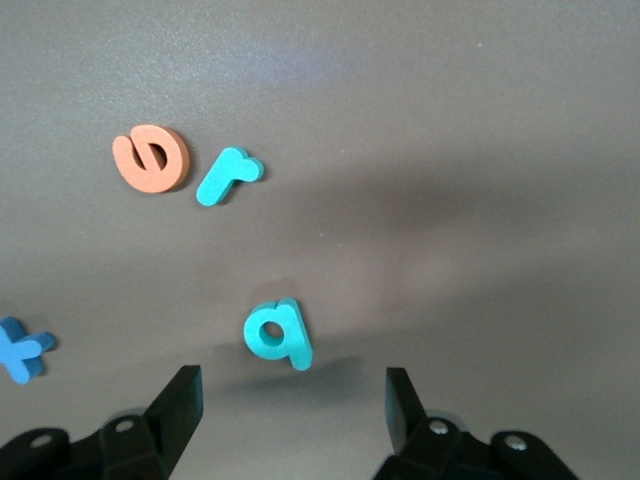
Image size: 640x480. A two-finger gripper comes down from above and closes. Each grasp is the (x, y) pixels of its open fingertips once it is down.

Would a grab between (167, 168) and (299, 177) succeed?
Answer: No

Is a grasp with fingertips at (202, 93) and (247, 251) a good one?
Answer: Yes

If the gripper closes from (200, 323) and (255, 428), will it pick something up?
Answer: No

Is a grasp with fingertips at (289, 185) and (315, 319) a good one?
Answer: No

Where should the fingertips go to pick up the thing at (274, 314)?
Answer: [[227, 347], [331, 322]]

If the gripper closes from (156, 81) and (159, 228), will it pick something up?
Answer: Yes

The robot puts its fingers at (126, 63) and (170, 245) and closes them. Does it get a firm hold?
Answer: Yes

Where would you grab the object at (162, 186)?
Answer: [[142, 95], [168, 216]]

